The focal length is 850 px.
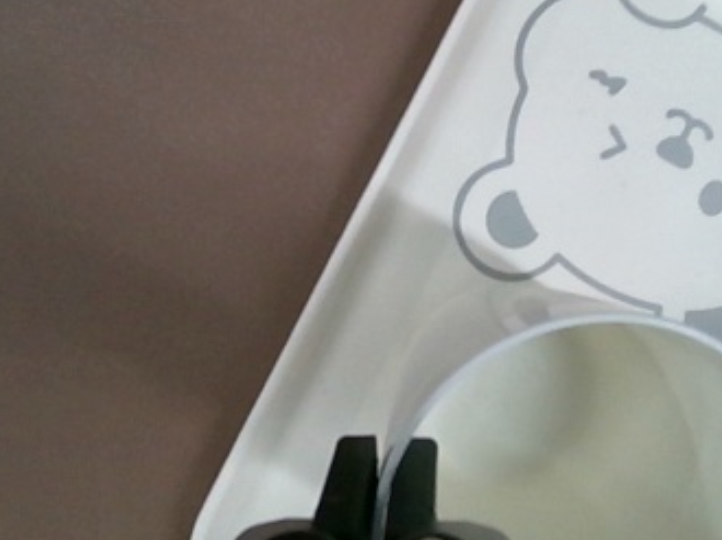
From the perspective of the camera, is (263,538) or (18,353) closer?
(263,538)

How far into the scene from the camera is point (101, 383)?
0.744 ft

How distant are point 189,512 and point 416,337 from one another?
75 mm

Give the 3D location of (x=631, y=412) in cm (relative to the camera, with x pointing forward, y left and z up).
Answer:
(20.3, -6.5, -3.4)

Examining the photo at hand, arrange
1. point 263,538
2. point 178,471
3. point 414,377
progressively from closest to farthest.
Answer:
1. point 263,538
2. point 414,377
3. point 178,471

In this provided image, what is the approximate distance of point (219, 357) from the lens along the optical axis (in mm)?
227

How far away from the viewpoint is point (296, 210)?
221mm

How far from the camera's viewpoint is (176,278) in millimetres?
223

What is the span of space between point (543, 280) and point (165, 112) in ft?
0.350

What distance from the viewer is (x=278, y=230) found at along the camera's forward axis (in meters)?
0.222

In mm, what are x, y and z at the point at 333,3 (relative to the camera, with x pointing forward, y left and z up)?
(214, 7, 68)

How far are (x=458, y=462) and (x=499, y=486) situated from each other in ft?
0.039

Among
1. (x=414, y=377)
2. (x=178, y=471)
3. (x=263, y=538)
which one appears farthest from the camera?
(x=178, y=471)

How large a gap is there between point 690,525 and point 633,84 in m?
0.109

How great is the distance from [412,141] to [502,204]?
29 millimetres

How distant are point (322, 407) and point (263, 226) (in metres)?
0.049

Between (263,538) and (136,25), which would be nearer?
(263,538)

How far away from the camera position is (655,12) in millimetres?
211

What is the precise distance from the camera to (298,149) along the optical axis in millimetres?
219

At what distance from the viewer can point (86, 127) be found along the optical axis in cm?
21.8

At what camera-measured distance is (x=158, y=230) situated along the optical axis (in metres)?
0.222

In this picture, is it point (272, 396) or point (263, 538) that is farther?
point (272, 396)

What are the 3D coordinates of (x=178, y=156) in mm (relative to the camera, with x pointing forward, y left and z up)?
(219, 46, 29)
